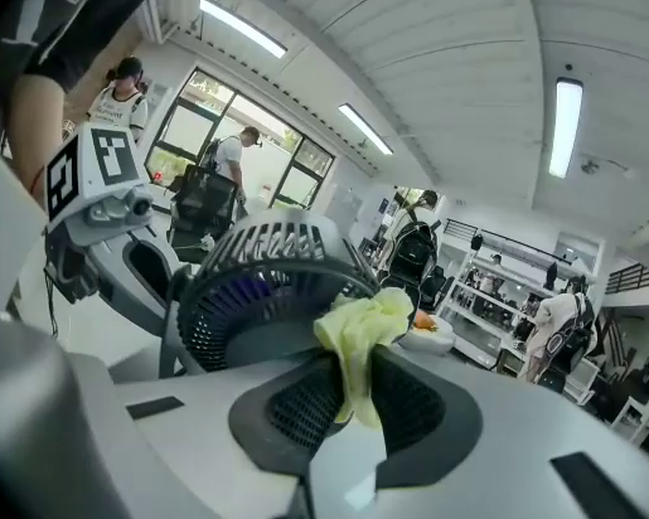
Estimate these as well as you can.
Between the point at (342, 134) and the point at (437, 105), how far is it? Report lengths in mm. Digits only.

2407

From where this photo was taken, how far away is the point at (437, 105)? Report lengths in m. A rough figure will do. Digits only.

1.62

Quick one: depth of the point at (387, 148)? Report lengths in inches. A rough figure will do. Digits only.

105

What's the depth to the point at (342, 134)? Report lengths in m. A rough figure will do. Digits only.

3.65

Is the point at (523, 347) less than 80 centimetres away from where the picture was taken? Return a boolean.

False

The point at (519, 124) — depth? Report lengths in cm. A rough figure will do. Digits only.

107

